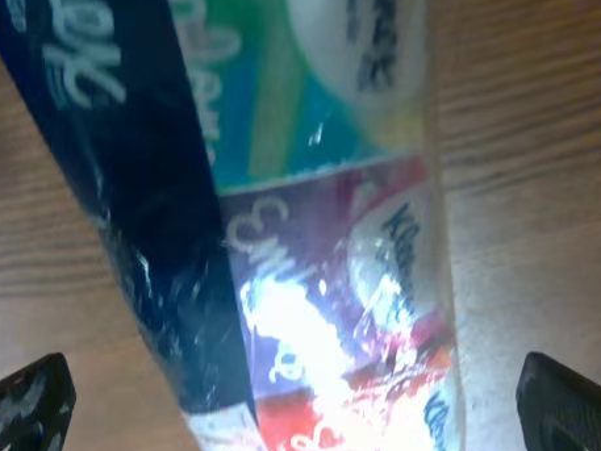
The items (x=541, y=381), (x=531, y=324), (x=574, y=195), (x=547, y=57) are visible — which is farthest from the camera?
(x=531, y=324)

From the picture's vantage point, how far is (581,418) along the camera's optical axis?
7.0 centimetres

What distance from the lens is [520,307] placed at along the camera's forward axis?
0.557 feet

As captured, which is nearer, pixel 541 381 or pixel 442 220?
pixel 541 381

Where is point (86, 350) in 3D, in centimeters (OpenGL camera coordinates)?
(-7.8, -4.6, -15.6)

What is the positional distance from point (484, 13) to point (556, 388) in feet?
0.328

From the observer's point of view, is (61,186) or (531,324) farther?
(531,324)

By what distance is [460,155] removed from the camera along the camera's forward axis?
138 millimetres

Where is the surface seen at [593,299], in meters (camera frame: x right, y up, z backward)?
(0.119, -0.030, -0.173)

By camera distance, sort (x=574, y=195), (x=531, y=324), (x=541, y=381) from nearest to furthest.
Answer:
(x=541, y=381) < (x=574, y=195) < (x=531, y=324)

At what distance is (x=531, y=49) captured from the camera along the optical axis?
12.6 cm

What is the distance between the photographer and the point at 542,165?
5.64 inches

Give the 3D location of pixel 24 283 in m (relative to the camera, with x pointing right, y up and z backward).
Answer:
(-0.092, -0.019, -0.141)

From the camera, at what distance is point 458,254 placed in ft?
0.509

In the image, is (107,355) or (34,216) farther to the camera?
(107,355)

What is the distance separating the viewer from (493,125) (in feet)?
0.444

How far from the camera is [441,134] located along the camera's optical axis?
134mm

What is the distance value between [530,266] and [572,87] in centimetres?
6.6

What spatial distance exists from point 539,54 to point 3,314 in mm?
193

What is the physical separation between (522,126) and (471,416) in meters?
0.133

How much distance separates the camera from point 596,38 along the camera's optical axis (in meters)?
0.127

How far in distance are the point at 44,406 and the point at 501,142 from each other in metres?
0.141

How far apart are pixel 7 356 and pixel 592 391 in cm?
17.6
